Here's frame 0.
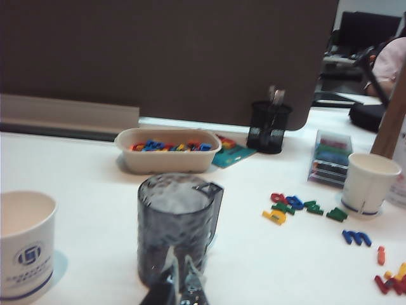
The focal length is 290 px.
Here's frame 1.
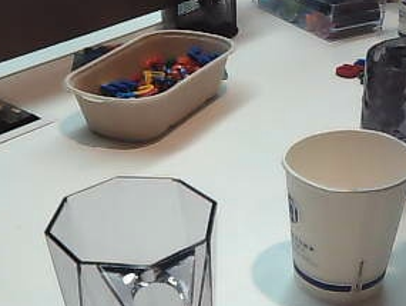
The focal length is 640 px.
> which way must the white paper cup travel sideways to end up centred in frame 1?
left
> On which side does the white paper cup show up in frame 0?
right
